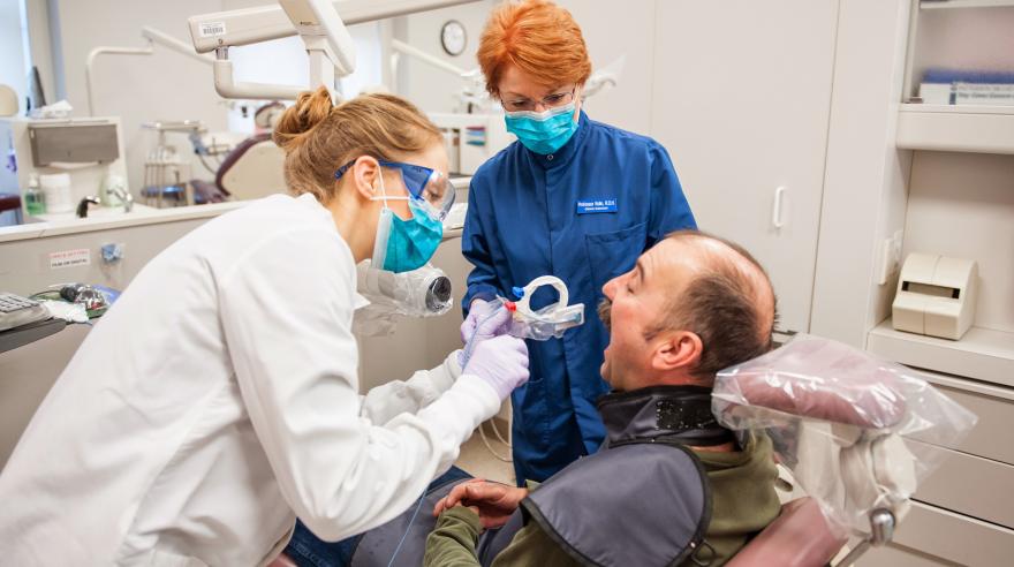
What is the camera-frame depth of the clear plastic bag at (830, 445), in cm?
87.9
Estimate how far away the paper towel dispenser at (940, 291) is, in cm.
216.2
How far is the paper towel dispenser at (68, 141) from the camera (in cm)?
260.2
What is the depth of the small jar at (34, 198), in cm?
256.4
